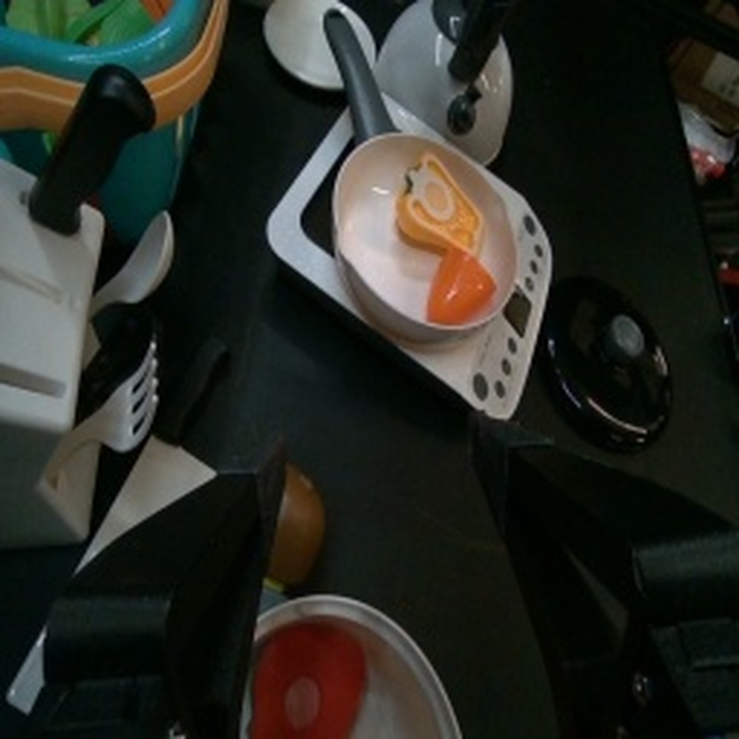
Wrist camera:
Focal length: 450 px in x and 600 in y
- the spot at pixel (590, 650) depth estimate (cm): 10.1
- camera depth of the spot at pixel (691, 627) (cm): 7.1
- range the spot at pixel (691, 627) to the spot at pixel (590, 650) (cm): 3.4
